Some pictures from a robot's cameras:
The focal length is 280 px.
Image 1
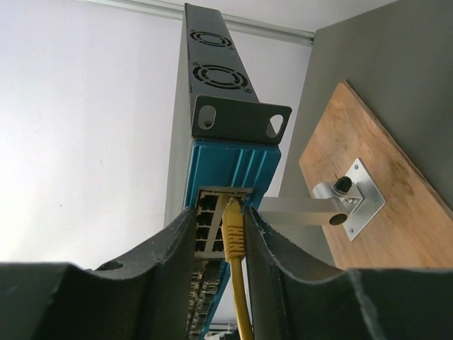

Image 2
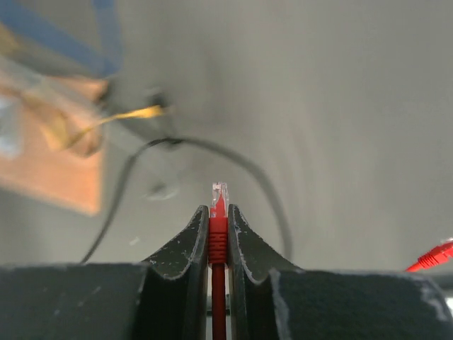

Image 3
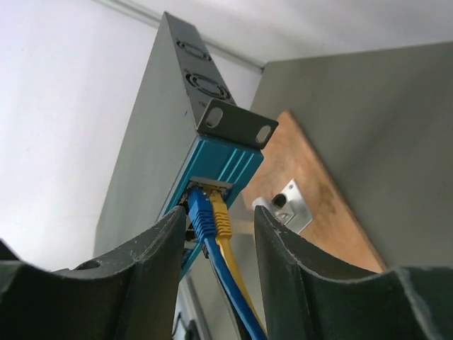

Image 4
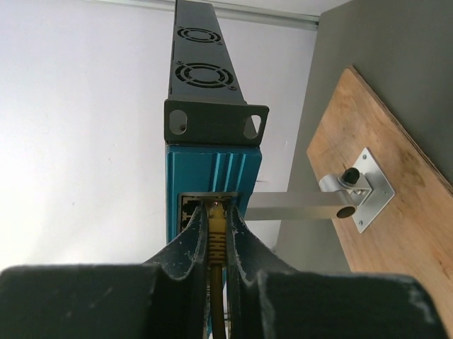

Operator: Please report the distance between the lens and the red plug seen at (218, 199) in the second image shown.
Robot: 0.13 metres.
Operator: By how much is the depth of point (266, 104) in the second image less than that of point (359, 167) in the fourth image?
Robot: 0.08 metres.
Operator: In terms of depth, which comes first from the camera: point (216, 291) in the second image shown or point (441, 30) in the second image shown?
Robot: Point (216, 291) in the second image shown.
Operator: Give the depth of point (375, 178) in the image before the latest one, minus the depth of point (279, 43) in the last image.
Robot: -0.35 metres.
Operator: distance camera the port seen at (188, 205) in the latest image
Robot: 0.14 metres.
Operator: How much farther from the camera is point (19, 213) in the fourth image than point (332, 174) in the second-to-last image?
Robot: 0.37 metres.
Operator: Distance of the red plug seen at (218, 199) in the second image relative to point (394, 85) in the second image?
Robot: 0.31 metres.
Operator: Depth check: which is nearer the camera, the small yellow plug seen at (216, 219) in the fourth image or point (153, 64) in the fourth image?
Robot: The small yellow plug seen at (216, 219) in the fourth image.
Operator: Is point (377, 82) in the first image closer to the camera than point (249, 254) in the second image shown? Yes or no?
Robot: No.
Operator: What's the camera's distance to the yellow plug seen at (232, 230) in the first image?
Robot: 0.14 metres.
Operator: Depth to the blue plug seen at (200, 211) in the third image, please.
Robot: 0.16 metres.
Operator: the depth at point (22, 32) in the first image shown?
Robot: 0.65 metres.
